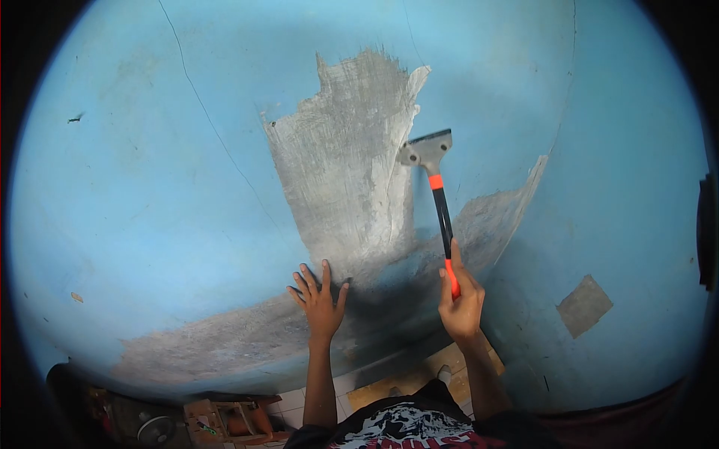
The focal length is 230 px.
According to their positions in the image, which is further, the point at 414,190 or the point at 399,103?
the point at 414,190

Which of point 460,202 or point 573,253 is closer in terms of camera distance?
point 460,202

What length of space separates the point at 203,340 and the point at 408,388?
1266 millimetres

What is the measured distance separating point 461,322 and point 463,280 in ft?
0.223

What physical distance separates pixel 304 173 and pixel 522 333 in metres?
1.446

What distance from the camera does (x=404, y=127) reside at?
0.325 meters

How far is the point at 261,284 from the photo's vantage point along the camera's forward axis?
45.7 centimetres

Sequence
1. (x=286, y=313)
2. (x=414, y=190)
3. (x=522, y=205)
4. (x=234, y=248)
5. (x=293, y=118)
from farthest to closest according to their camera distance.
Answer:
1. (x=522, y=205)
2. (x=286, y=313)
3. (x=414, y=190)
4. (x=234, y=248)
5. (x=293, y=118)

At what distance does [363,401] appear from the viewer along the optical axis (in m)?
1.198

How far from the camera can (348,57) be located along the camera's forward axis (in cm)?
21.7

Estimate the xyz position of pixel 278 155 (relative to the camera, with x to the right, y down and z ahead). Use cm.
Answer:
(-11.3, -10.1, 27.9)

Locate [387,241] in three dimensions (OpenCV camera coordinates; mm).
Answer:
(55, 23, 528)

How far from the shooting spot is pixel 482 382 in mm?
312

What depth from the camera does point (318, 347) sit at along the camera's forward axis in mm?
436

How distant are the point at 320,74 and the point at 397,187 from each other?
244 millimetres

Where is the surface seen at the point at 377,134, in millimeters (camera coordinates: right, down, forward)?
(20, -143, 316)

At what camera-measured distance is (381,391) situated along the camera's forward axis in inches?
48.97

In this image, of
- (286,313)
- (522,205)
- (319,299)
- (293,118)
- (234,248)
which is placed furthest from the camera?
(522,205)

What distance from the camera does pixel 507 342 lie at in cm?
122.2

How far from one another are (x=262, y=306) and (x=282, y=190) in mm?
343

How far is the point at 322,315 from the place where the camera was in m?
0.475

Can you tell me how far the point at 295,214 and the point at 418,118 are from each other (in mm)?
250

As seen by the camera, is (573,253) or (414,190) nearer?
(414,190)
